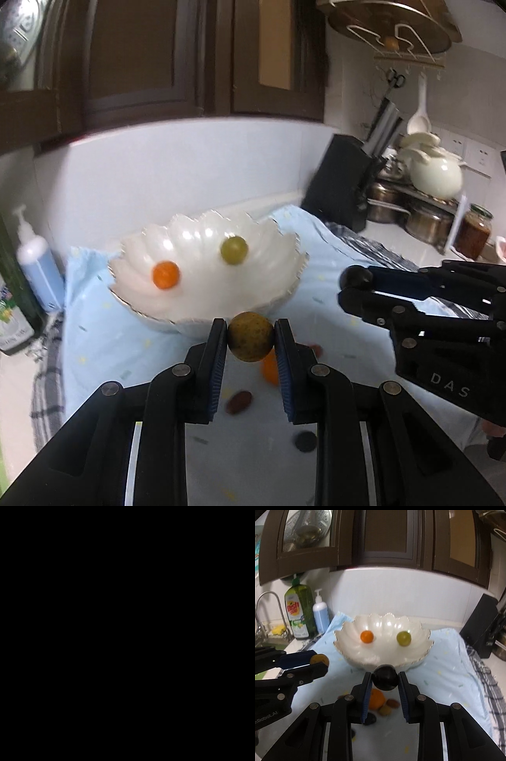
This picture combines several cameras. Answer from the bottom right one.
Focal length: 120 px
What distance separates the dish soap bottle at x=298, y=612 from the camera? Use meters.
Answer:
About 0.358 m from the camera.
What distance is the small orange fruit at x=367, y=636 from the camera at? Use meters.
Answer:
About 0.382 m.
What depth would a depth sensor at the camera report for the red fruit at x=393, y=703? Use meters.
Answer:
Estimated at 0.208 m.
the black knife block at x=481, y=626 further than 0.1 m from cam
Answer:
Yes.
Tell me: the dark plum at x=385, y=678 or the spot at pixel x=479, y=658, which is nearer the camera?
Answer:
Pretty sure it's the dark plum at x=385, y=678.
